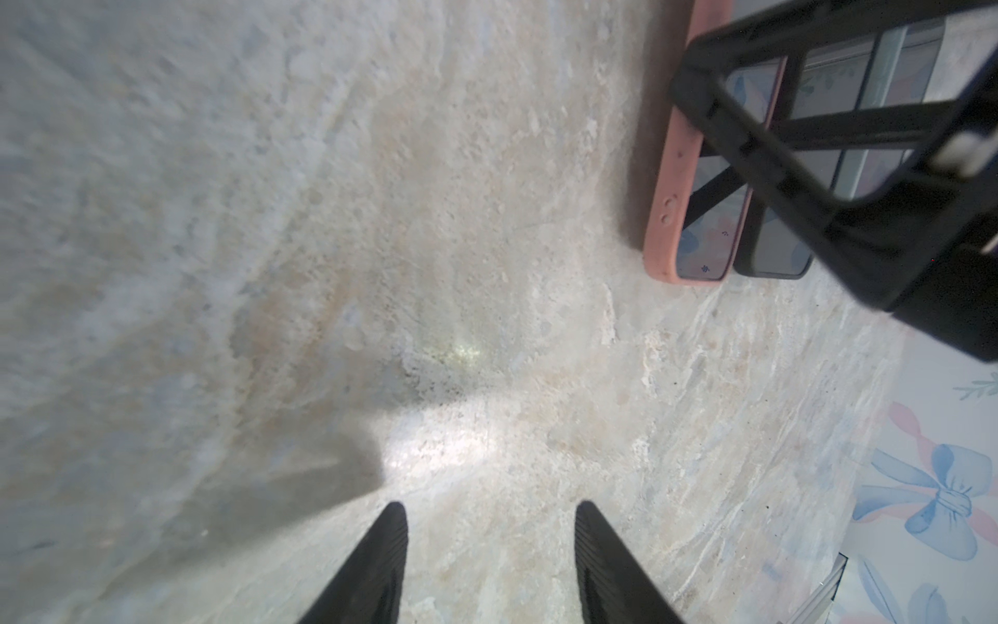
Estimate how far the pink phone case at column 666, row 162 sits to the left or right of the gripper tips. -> Right: 6 centimeters
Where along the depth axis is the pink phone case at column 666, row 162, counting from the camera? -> 12 centimeters
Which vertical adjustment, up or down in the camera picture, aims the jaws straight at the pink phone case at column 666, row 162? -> Up
